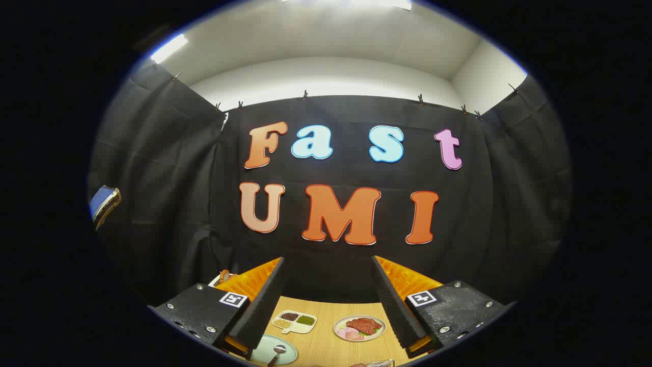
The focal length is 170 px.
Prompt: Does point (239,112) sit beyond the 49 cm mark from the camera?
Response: Yes.

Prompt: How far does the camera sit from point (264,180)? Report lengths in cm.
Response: 84.6 cm or so.

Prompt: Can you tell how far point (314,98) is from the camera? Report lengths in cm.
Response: The camera is 87.4 cm from point (314,98).

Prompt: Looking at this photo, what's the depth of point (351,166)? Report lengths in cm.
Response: It's 77.1 cm away.

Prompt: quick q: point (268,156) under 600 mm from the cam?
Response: No.

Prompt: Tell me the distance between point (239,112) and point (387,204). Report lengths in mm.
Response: About 1191 mm apart.

